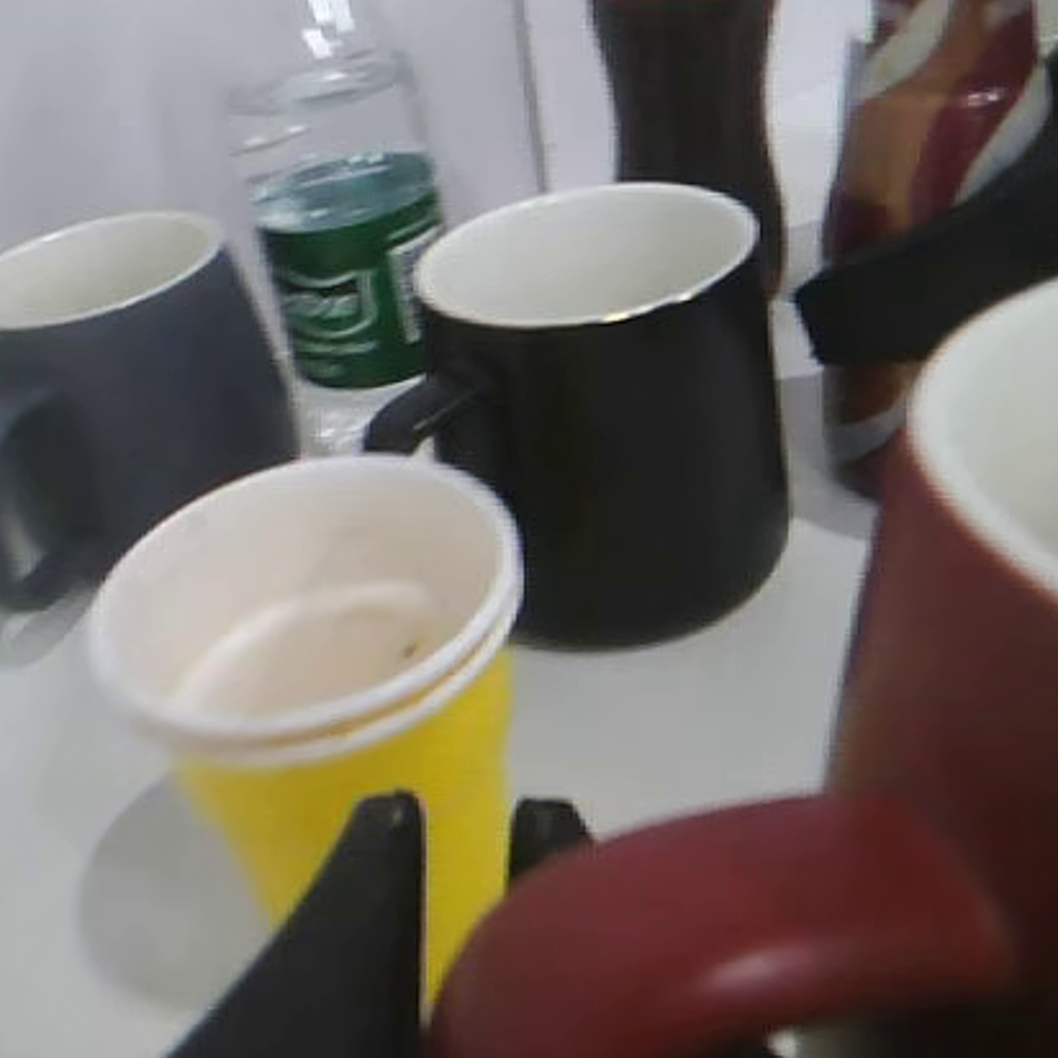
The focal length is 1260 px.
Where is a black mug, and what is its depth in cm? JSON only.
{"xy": [597, 322], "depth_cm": 24.4}
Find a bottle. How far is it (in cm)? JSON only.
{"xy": [335, 163], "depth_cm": 32.1}
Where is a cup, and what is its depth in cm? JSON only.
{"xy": [121, 373], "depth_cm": 30.0}
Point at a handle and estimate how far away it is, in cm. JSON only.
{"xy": [666, 946], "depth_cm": 6.6}
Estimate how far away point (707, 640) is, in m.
0.290
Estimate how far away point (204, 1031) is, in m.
0.079
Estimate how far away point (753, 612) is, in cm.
29.4
